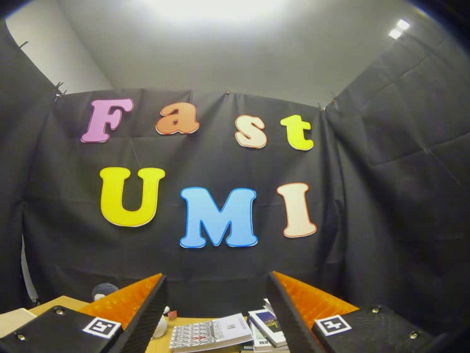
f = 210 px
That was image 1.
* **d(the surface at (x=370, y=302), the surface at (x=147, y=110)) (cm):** 159
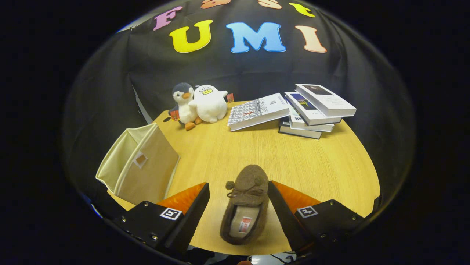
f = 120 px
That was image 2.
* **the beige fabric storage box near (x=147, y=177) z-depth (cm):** 23
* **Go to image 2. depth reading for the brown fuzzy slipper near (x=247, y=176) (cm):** 26
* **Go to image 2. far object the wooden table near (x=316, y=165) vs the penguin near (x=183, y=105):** penguin
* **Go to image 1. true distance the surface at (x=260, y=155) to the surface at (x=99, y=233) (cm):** 93
